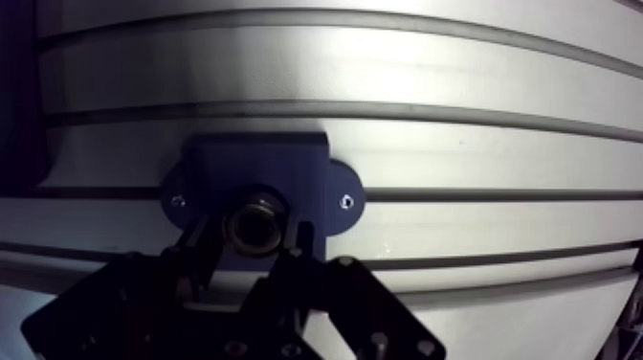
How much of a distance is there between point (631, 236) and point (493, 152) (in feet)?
0.622

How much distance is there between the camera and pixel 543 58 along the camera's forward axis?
0.183 metres

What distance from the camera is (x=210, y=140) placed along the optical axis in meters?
0.180

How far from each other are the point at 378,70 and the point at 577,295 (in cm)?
24.9

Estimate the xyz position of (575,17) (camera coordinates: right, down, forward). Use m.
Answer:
(0.164, -0.110, 0.172)

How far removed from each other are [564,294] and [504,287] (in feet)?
0.199

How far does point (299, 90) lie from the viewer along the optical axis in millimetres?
188

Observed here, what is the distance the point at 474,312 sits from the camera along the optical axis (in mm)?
241

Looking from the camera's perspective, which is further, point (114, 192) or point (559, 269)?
point (559, 269)

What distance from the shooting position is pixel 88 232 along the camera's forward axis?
217mm

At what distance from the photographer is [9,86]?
6.23 inches

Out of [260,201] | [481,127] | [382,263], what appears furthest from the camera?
[382,263]

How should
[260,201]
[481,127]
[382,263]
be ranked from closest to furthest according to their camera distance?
[260,201] < [481,127] < [382,263]

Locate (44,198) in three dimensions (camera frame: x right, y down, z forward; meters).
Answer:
(-0.193, 0.006, 0.207)

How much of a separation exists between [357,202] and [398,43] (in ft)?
0.296

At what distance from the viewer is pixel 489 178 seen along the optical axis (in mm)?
212

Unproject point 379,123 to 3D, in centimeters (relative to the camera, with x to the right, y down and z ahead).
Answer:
(3.4, -3.7, 19.7)

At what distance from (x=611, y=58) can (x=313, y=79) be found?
0.699 ft

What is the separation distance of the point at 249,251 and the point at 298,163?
50 mm

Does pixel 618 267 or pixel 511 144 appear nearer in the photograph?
pixel 511 144

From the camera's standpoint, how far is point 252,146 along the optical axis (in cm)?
17.7

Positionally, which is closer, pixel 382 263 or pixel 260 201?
pixel 260 201

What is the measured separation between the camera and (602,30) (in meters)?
0.174
